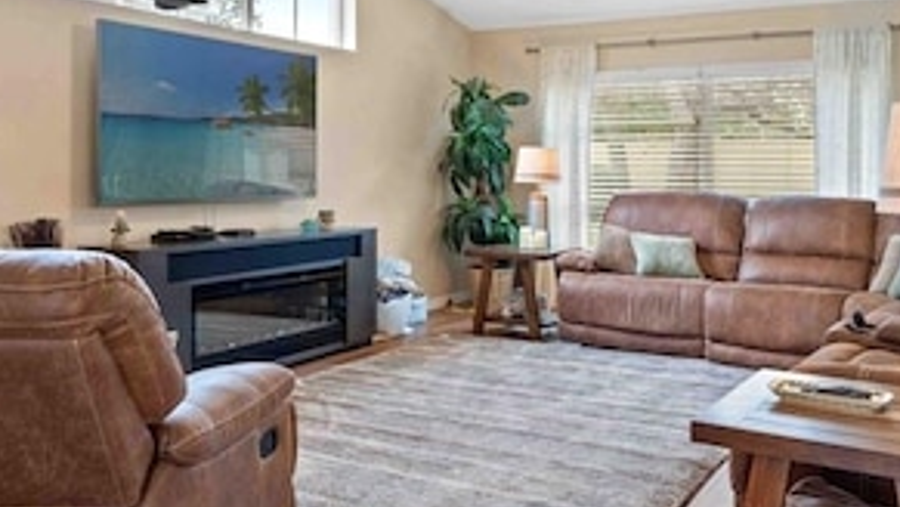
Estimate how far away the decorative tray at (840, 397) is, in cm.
197.1
